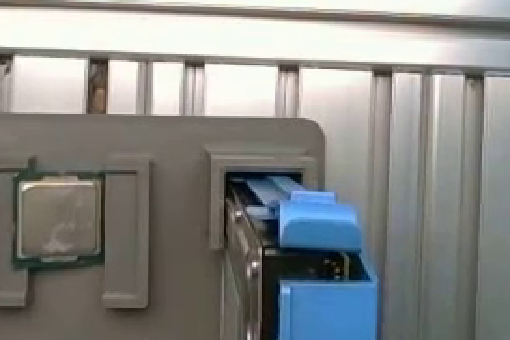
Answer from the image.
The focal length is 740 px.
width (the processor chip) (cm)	3.3
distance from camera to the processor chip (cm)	28.9
